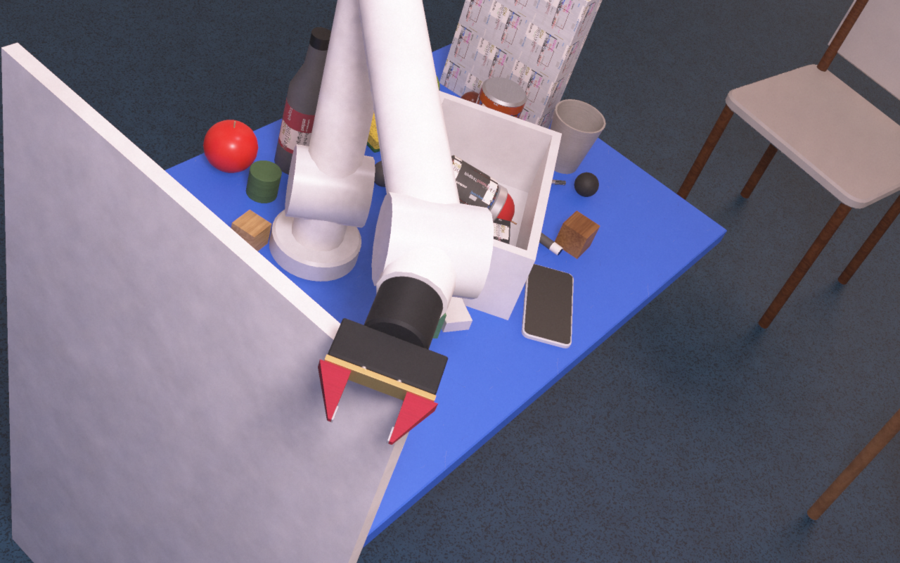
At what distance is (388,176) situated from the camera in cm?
111.6

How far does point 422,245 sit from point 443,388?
39.6 cm

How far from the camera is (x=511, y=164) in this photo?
1.70 m

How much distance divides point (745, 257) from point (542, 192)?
1629 millimetres

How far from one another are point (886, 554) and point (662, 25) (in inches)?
81.41

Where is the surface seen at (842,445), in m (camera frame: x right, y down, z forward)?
(0.939, 0.393, 2.608)

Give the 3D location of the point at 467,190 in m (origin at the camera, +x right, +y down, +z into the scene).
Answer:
(0.024, -0.123, 1.479)

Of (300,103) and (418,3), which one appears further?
(300,103)

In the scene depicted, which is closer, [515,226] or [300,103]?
[300,103]

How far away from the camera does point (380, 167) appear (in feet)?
5.32

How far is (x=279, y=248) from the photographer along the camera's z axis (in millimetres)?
1458

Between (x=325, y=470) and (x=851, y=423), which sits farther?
(x=851, y=423)

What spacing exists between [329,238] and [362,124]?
0.568ft

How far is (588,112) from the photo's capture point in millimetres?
1781

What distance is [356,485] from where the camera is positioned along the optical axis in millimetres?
1115

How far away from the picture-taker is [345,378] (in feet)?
3.19

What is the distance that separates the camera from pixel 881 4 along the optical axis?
107.72 inches
